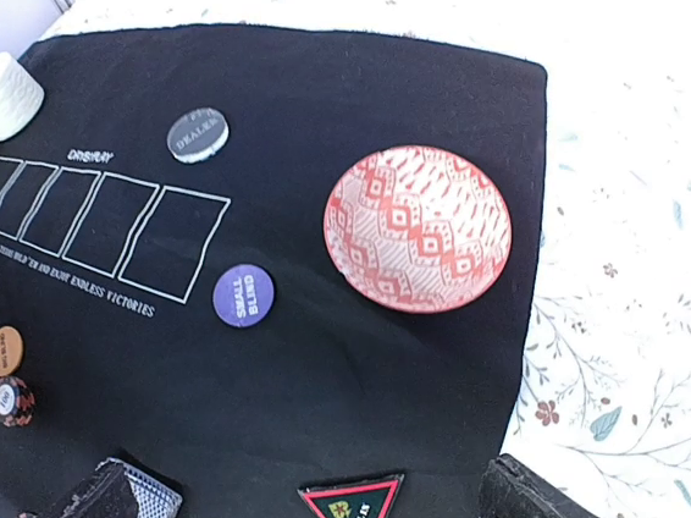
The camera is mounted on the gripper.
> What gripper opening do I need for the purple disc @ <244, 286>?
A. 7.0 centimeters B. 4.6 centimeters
B
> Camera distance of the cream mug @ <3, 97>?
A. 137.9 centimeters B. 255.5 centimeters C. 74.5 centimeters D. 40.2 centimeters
D
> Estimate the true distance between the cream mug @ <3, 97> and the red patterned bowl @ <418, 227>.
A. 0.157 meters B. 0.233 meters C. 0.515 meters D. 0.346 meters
C
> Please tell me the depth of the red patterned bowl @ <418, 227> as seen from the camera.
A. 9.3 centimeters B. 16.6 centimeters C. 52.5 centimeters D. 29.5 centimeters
D
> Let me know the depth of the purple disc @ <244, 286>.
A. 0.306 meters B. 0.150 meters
A
